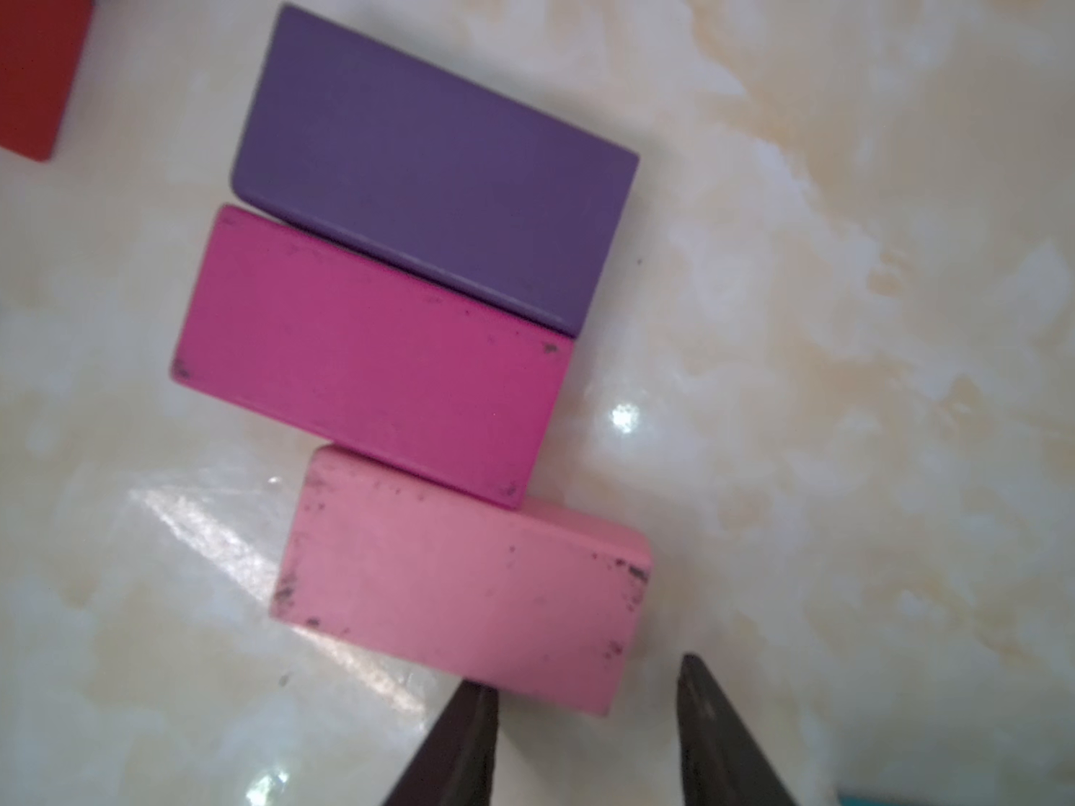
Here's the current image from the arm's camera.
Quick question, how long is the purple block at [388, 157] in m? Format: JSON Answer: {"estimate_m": 0.060}
